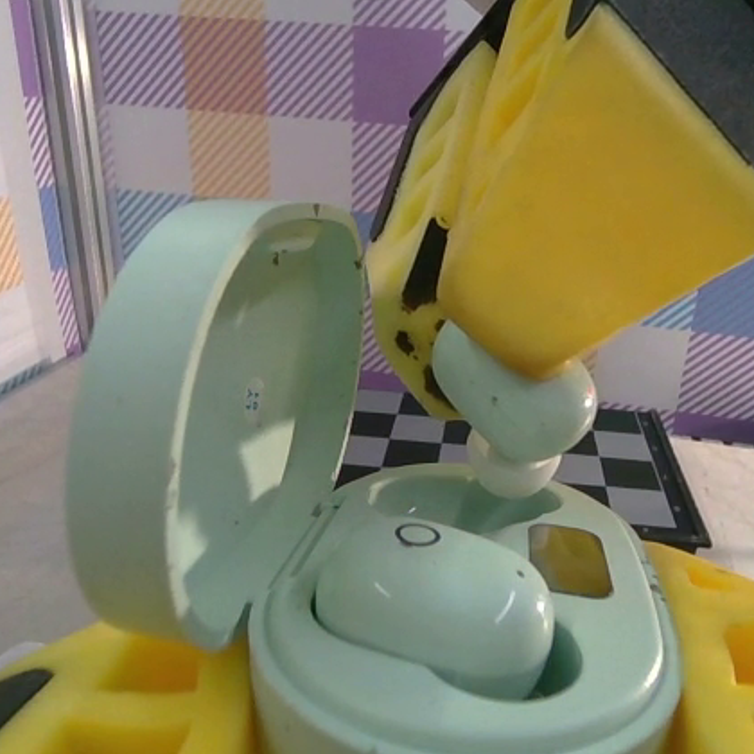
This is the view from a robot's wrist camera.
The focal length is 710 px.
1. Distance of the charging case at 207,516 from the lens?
70 millimeters
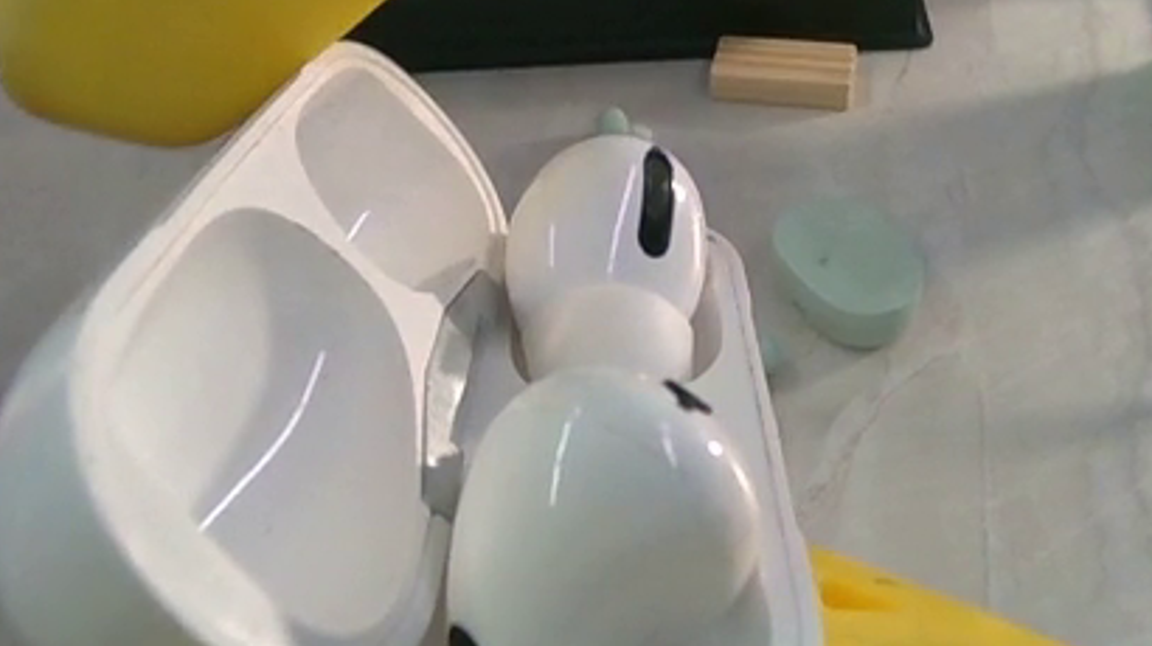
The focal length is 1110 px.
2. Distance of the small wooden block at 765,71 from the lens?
474 millimeters
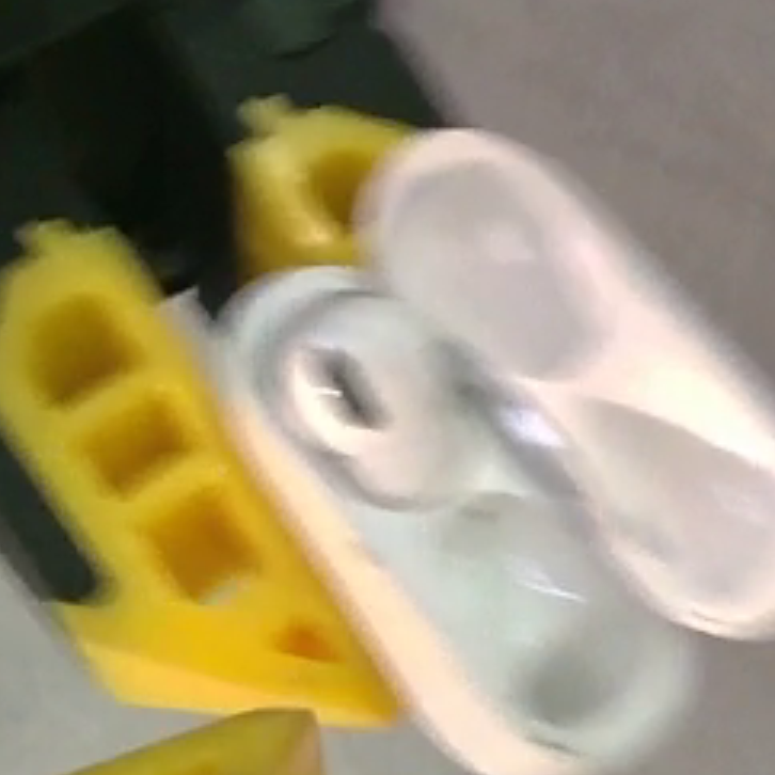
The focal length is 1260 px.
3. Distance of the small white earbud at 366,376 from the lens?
125 millimeters
